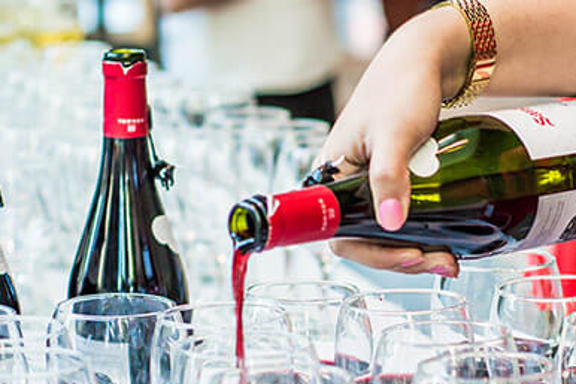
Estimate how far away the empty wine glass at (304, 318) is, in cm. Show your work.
Edge pixels: (246, 290), (357, 290)
Physical span ≈ 6.4 cm
Span in the image = 357 - 246 = 111 px
Focal length ≈ 2330 px
Distance = focal length * physical span / span in the image = 2330 * 6.4 / 111 = 134.3 cm
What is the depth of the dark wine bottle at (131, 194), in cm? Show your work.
Edge pixels: (142, 50), (127, 293)
Physical span ≈ 16.8 cm
Span in the image = sqrt((142 - 127)^2 + (293 - 50)^2) = 243 px
Distance = focal length * physical span / span in the image = 2330 * 16.8 / 243 = 161.1 cm
